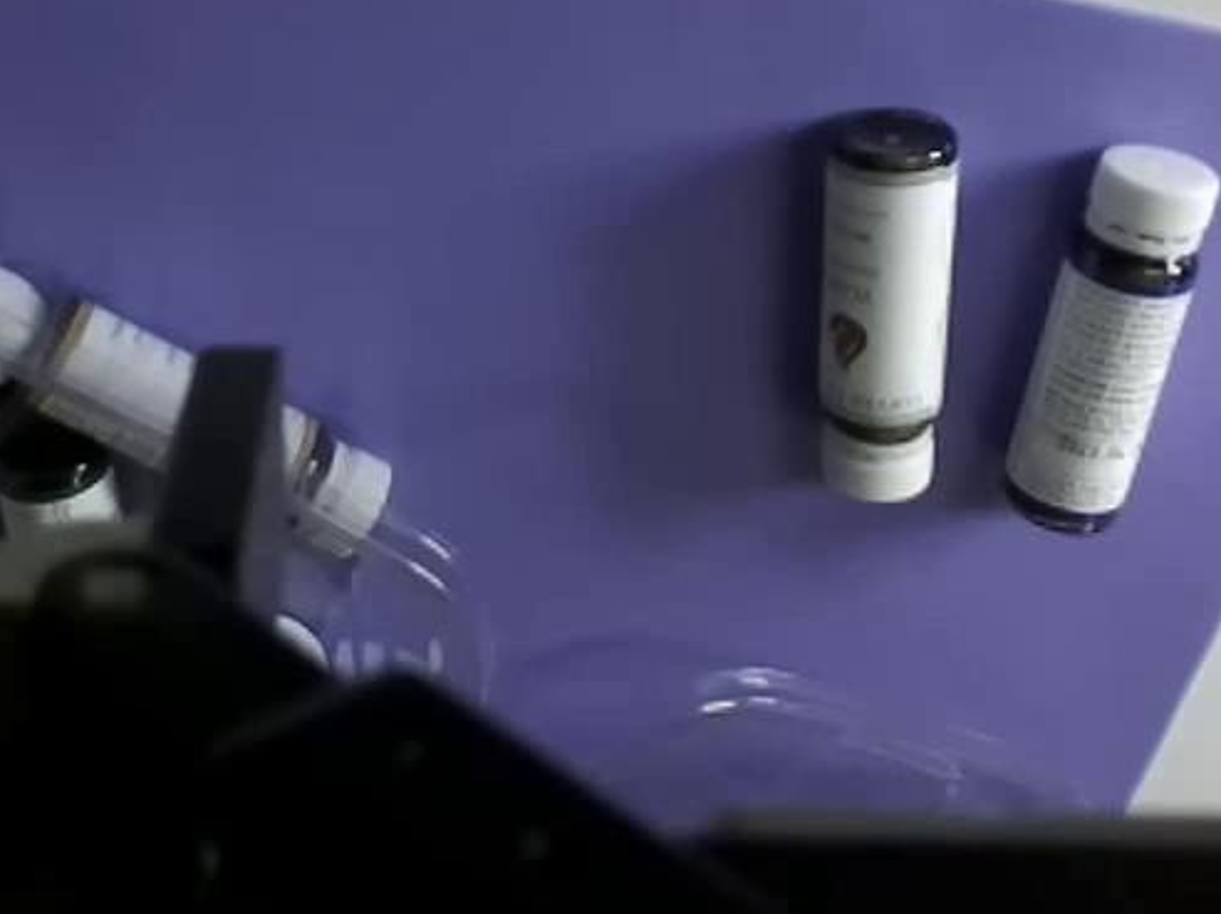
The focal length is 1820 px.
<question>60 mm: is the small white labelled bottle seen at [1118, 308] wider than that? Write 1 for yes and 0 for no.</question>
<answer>0</answer>
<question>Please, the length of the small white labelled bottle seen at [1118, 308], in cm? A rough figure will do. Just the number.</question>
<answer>8</answer>
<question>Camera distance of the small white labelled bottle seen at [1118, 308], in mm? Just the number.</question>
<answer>345</answer>
